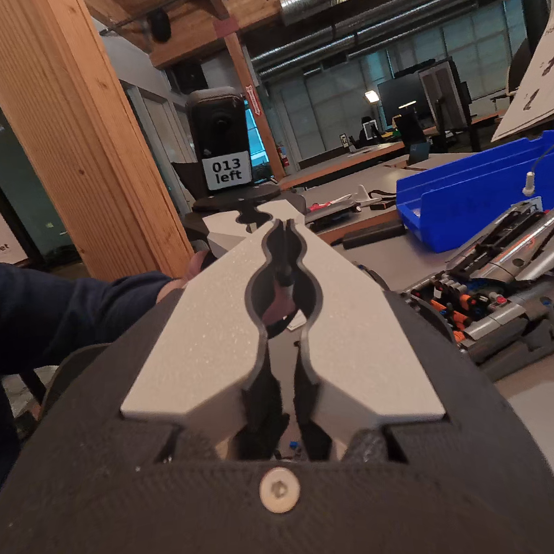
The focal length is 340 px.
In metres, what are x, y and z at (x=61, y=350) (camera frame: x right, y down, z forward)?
(-0.253, 0.084, 0.411)

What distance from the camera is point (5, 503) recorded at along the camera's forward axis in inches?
2.14

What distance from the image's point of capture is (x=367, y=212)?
2.657 feet

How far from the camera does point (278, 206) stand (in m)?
0.235

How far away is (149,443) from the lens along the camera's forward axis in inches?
2.41

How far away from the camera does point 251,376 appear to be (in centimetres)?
7.2

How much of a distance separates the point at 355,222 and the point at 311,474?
75.9 cm

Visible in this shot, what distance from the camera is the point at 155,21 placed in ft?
14.024

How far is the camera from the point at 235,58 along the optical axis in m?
4.601

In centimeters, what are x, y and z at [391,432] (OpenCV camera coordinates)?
(2.1, 2.8, 6.3)

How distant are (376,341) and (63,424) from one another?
6.5 centimetres

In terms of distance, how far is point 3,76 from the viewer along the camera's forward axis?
0.616m

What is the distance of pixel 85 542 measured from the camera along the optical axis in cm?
4.7

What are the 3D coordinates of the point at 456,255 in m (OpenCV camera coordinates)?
(0.188, -0.024, 0.346)
